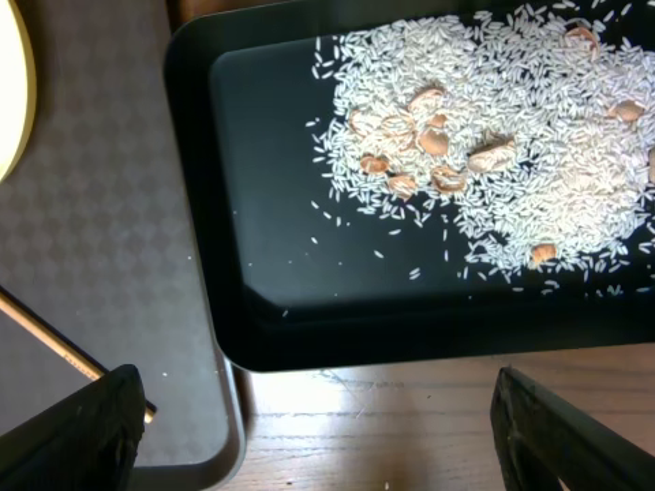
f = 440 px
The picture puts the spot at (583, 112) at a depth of 24 cm.
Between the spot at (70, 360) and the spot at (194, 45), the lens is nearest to the spot at (194, 45).
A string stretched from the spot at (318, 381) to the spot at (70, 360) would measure 17 cm.
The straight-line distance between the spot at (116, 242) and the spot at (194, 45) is 13 cm.
